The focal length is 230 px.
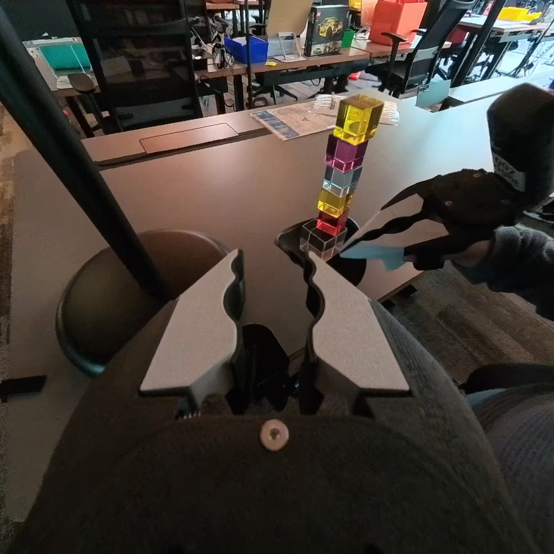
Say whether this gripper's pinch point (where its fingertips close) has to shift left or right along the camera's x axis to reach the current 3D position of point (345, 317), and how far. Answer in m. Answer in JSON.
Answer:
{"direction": "right", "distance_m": 0.025}

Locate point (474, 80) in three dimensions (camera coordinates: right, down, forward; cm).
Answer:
(330.8, -329.3, 389.3)

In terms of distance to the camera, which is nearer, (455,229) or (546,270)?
(455,229)

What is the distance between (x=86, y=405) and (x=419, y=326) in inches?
57.36

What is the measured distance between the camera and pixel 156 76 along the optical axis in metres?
1.14

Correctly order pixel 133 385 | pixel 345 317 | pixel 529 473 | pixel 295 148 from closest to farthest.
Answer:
pixel 133 385 → pixel 345 317 → pixel 529 473 → pixel 295 148

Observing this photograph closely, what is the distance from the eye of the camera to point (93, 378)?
0.893ft

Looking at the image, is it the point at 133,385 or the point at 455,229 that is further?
the point at 455,229

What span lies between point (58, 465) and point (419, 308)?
60.27 inches

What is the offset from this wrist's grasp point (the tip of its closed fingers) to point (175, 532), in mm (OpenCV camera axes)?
(-17, 57, -114)

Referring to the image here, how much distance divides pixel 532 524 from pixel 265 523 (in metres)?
0.21

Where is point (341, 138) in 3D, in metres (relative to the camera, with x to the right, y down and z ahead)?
(0.053, -0.114, 0.191)

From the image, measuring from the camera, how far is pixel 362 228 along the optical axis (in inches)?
10.24

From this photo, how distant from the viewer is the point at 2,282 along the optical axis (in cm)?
130.6

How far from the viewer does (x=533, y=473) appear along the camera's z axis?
15.5 centimetres

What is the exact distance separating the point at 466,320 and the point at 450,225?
1.40 metres

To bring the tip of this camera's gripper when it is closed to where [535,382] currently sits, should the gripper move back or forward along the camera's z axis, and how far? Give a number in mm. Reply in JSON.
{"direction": "forward", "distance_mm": 404}

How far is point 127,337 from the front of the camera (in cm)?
27.5

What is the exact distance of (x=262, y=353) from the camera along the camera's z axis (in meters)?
0.30

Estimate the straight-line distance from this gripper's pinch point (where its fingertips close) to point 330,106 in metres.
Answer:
0.91

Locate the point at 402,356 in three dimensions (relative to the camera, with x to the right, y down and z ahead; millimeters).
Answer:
(39, 25, 72)

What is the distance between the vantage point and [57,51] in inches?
50.06

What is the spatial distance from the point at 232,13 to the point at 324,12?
3127 mm

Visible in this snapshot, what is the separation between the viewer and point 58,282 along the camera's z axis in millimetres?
350

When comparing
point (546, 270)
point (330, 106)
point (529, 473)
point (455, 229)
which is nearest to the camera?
point (529, 473)

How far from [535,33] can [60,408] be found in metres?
5.99

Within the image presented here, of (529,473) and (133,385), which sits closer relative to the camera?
(133,385)
